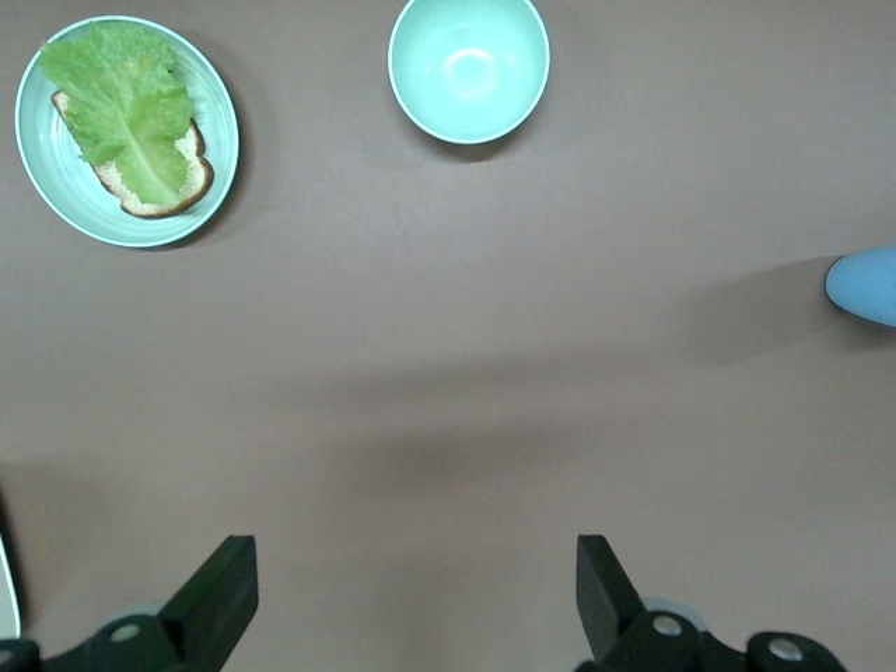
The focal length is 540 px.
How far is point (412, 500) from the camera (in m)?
0.570
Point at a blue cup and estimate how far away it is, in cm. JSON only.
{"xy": [865, 284], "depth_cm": 47.5}
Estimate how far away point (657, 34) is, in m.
0.496
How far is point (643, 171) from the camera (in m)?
0.515
